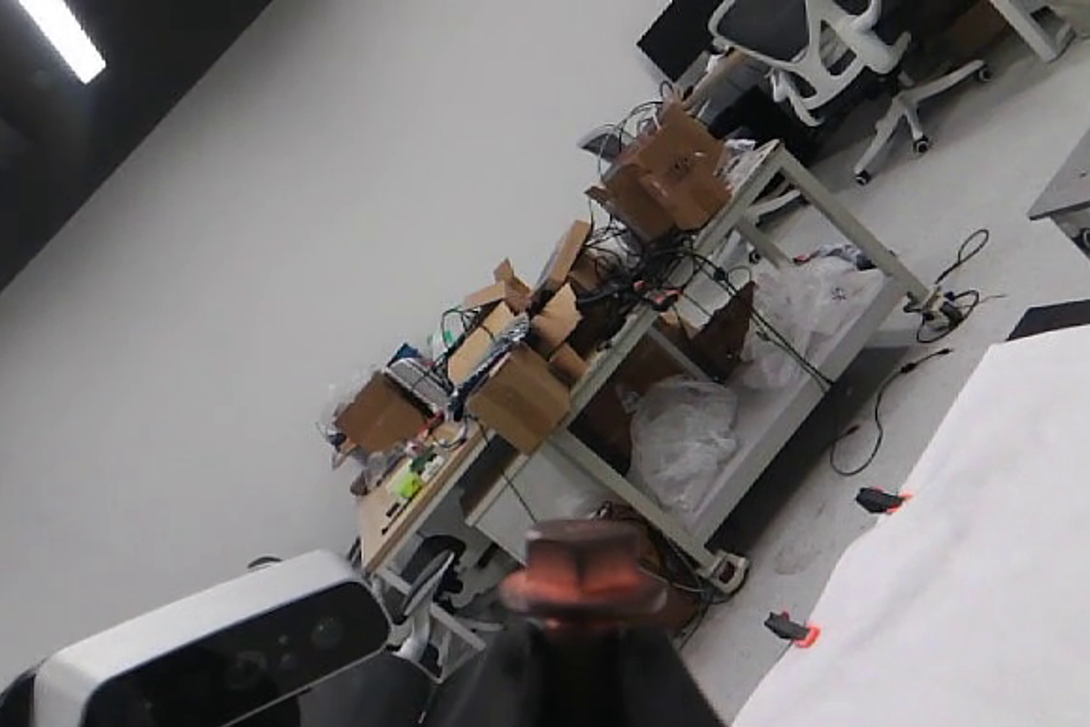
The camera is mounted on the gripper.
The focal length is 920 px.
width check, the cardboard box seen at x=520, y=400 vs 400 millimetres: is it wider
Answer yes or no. no
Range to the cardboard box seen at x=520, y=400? 240.7 centimetres
